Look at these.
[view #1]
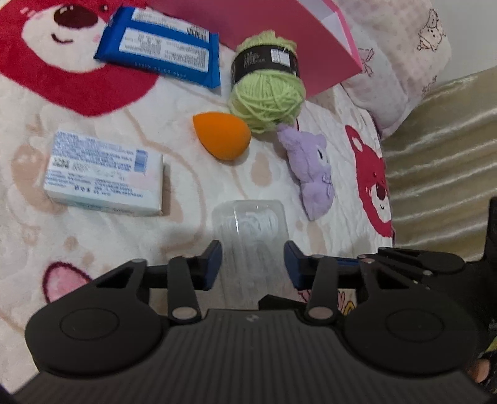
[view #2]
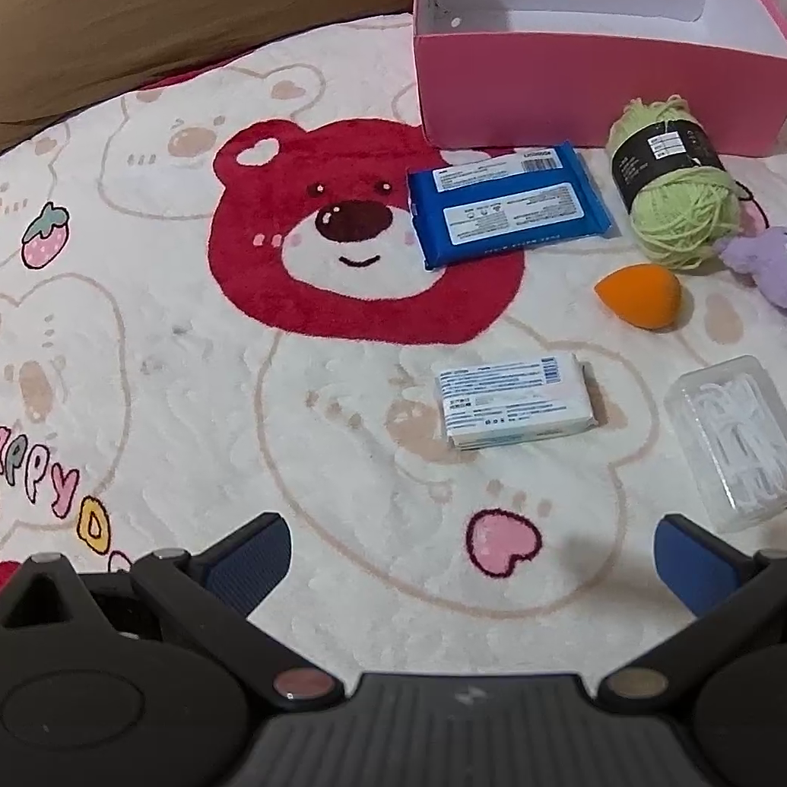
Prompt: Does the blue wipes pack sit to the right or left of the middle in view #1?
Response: left

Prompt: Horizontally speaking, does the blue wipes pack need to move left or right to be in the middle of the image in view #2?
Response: left

